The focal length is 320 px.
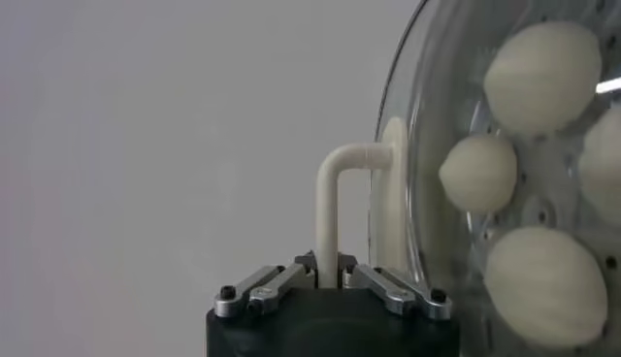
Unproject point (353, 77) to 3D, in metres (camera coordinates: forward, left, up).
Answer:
(0.514, -0.067, 0.165)

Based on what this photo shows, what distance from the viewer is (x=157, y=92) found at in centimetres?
48.7

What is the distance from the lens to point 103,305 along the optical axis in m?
0.475

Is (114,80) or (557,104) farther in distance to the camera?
(114,80)

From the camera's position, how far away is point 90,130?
47.9cm

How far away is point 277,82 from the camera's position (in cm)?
50.3

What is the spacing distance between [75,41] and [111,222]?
0.918 feet

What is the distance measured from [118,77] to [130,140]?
9.8cm

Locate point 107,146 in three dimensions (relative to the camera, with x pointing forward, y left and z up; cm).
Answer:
(48.1, 31.1, 5.1)

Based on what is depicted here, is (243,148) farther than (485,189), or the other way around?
(243,148)

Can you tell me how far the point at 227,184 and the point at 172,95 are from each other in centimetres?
16.1

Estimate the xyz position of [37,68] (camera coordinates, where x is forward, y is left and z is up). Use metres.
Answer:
(0.474, 0.412, 0.167)

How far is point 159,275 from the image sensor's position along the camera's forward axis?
1.588ft

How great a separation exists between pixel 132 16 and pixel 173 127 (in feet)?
0.594

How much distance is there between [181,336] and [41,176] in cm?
32.0

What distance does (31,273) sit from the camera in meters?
0.468

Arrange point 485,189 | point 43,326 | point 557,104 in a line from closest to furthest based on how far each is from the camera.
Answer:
point 557,104 < point 485,189 < point 43,326

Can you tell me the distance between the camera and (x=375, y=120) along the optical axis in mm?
520

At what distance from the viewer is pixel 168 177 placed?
48.7cm

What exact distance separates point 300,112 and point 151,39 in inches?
9.97

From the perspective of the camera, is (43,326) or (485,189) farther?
(43,326)

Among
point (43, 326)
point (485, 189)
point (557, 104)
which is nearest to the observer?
point (557, 104)

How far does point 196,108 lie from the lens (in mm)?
492
